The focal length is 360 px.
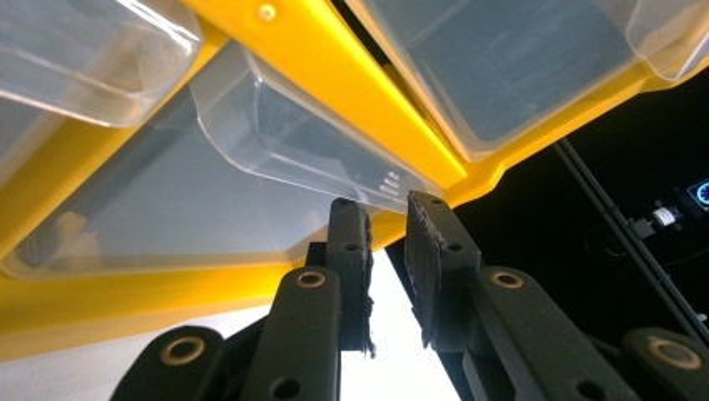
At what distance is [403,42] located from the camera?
0.227 feet

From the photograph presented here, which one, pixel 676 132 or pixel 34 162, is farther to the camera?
pixel 676 132

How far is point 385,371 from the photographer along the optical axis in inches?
9.93

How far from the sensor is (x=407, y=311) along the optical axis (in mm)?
329

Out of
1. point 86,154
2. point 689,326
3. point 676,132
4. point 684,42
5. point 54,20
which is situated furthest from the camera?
point 676,132

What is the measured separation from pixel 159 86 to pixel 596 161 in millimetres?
1212

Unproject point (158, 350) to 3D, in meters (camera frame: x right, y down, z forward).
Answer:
(-0.029, 0.022, 0.053)

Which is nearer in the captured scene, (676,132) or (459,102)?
(459,102)

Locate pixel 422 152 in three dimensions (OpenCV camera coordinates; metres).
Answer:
(0.017, -0.012, 0.093)

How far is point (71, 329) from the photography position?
91 mm

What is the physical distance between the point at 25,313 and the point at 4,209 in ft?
0.122

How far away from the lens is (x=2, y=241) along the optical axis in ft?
0.223

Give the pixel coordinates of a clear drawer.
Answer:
(276, 141)

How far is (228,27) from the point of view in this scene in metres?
0.045

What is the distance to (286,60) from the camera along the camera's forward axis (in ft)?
0.153

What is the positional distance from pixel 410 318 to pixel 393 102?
0.927 feet

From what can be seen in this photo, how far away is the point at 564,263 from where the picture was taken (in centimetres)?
102.0

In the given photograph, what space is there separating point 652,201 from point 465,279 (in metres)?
1.123
